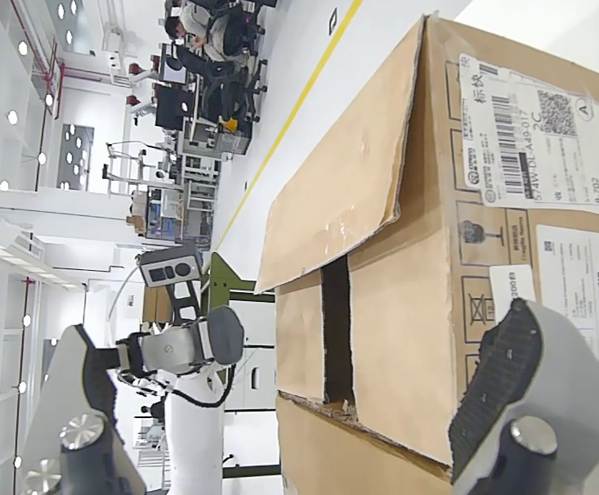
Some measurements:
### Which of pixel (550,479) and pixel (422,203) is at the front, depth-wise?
Pixel (550,479).

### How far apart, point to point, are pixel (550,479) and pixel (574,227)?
~201 millimetres.

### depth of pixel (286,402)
~409 millimetres.

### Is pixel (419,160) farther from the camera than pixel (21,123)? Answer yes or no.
No.

